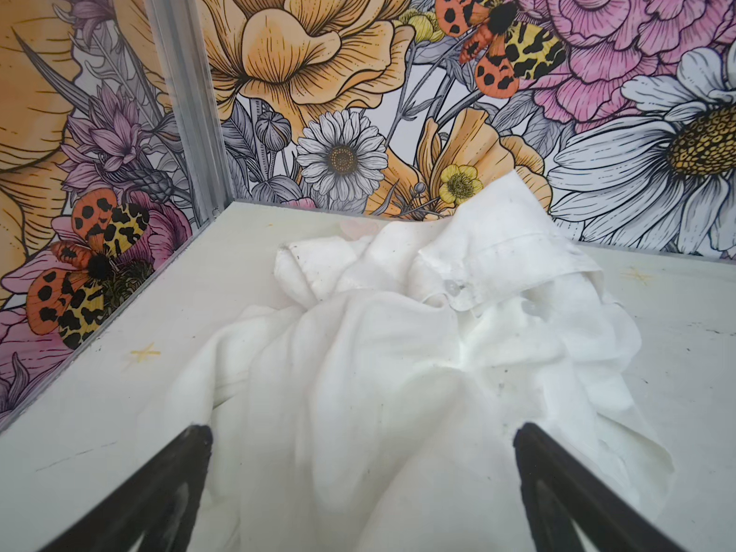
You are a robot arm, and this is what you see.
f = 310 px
Measured from the camera, the spot at pixel column 174, row 123 is 392 mm away.
The Euclidean distance from the spot at pixel column 651, row 251 to the spot at pixel column 420, row 55 measures 410 mm.
The spot at pixel column 523, row 473 has a depth from the camera of 95 mm.
The picture puts the spot at pixel column 33, row 117 at a depth of 242 mm.
